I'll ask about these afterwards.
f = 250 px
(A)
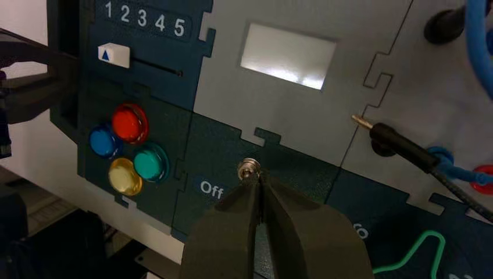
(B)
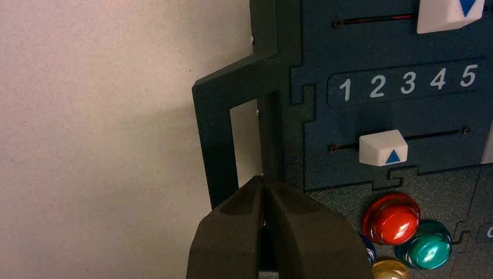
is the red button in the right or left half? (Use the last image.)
Right.
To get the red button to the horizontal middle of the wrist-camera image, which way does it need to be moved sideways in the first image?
Right.
